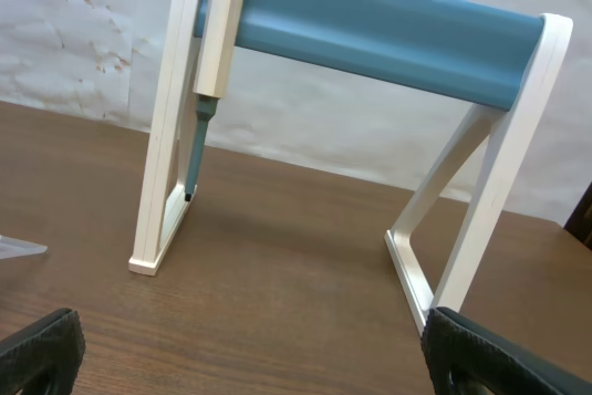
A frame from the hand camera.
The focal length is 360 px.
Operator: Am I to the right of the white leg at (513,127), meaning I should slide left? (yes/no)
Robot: No
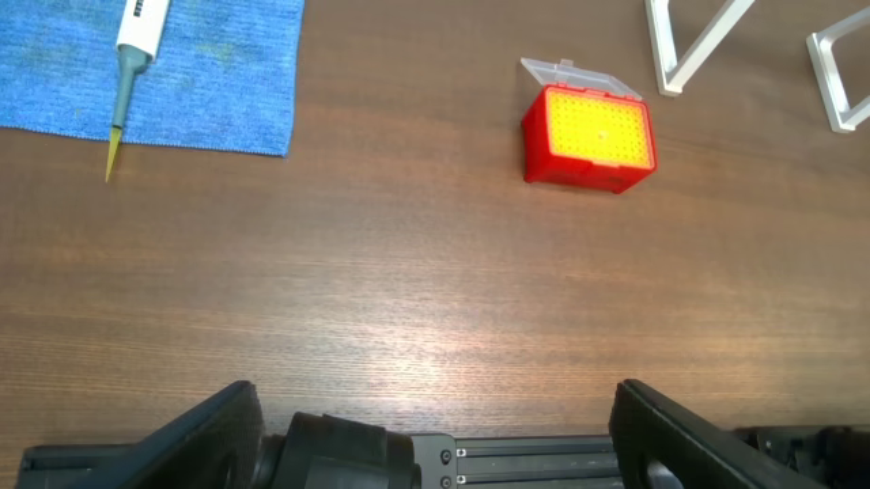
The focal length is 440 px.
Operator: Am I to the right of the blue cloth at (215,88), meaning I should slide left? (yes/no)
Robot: Yes
